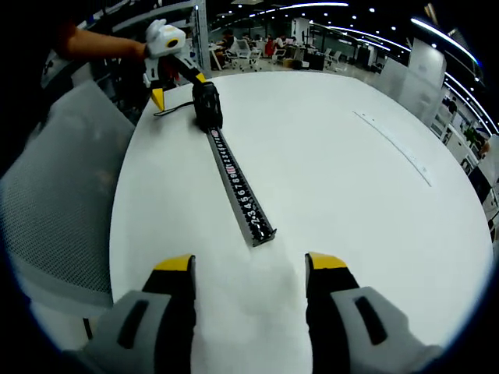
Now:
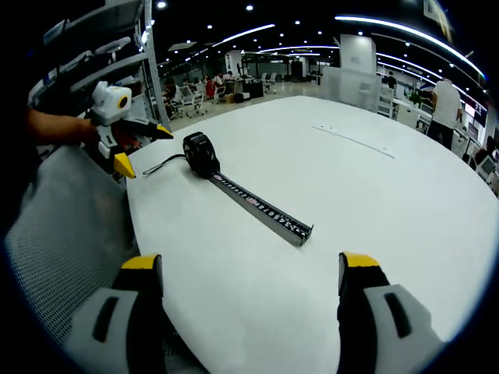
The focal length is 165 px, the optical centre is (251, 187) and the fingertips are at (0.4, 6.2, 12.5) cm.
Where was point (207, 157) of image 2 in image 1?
[207, 109]
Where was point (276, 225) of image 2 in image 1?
[238, 210]
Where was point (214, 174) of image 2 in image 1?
[212, 129]
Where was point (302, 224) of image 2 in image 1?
[266, 220]
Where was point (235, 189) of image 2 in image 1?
[223, 151]
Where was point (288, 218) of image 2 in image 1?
[256, 206]
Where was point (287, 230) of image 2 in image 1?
[245, 221]
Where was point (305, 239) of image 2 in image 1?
[262, 241]
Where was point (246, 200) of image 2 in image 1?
[225, 167]
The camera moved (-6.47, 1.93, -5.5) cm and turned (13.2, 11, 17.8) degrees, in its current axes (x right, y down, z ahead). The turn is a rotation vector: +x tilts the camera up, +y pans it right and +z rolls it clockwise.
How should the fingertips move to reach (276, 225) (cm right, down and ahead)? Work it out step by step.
Same point in image 1: (238, 210)
Lens distortion: small
With the camera's turn undone = (238, 210) rotated by (-13.2, -11, -17.8) degrees = (219, 260)
Shift in x = 219 − 276 = -57 px
Pixels from centre = 219 − 251 = -32 px
Depth = (focal length × move right − pixels from centre × move ahead) / shift = (165 × (-6.47) − (-32) × (-5.5)) / (-57) = (-1067.55 − 176) / (-57) = -1243.55 / (-57) = 21.8 cm
Right of the camera ≈ 3.4 cm
Down from the camera ≈ 5.2 cm
Offset = (right, down, depth) − fingertips = (3.4, 5.2, 21.8) − (0.4, 6.2, 12.5) = (3.0, -1.0, 9.3) cm
Between the fingers? no
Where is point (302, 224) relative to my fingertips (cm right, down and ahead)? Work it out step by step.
Same point in image 1: (266, 220)
Lens distortion: small
With the camera's turn undone = (266, 220) rotated by (-13.2, -11, -17.8) degrees = (251, 260)
Shift in x = 251 − 302 = -51 px
Pixels from centre = 251 − 251 = 0 px
Depth = (focal length × move right − pixels from centre × move ahead) / shift = (165 × (-6.47) − 0 × (-5.5)) / (-51) = (-1067.55 − 0) / (-51) = -1067.55 / (-51) = 20.9 cm
Right of the camera ≈ 6.7 cm
Down from the camera ≈ 4.9 cm
Offset = (right, down, depth) − fingertips = (6.7, 4.9, 20.9) − (0.4, 6.2, 12.5) = (6.3, -1.3, 8.4) cm
Between the fingers? no
